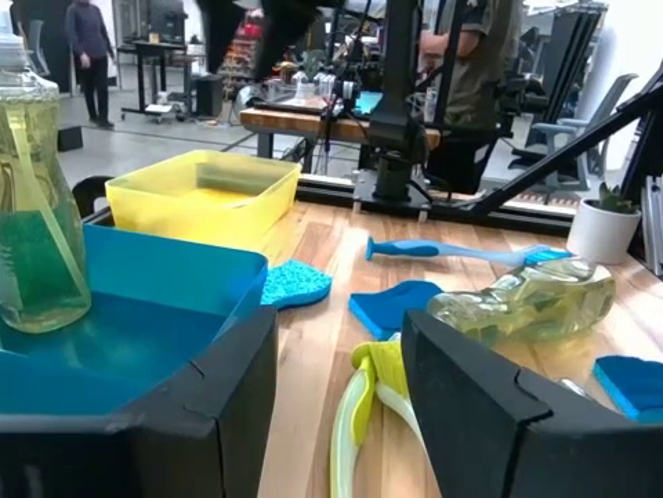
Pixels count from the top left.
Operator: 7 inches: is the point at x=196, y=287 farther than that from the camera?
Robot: Yes.
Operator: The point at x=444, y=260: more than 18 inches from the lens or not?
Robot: Yes.
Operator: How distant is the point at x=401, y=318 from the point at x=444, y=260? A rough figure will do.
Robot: 8 inches.
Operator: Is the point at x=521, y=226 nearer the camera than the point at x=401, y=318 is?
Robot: No.
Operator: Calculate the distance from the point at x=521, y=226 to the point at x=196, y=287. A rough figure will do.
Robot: 22 inches.
